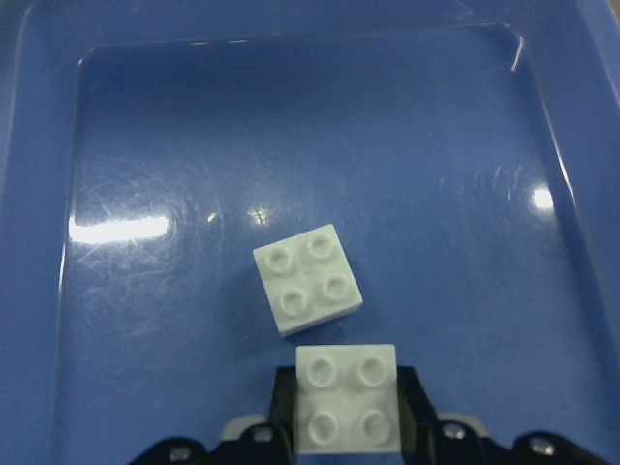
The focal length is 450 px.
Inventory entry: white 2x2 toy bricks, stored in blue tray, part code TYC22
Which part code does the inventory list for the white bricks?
The part code listed for the white bricks is TYC22.

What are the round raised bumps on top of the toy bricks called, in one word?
Studs

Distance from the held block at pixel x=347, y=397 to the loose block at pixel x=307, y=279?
1.7 inches

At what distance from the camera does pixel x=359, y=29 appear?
8.9 inches

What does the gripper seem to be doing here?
It seems to be picking up or placing small white toy bricks in a blue tray.

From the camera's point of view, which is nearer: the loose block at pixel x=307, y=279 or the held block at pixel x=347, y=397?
the held block

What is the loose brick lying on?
A shiny blue tray

